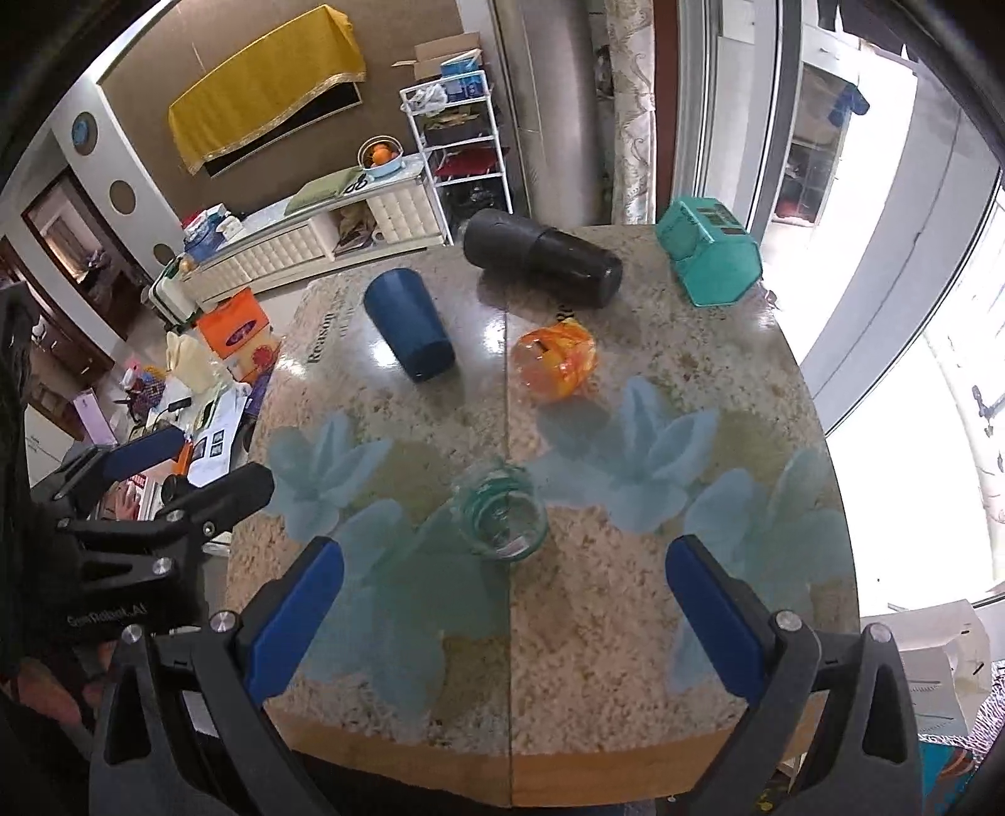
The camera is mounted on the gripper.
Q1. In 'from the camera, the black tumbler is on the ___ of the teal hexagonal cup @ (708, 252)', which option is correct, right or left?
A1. left

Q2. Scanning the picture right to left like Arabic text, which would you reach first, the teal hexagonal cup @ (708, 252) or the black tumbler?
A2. the teal hexagonal cup

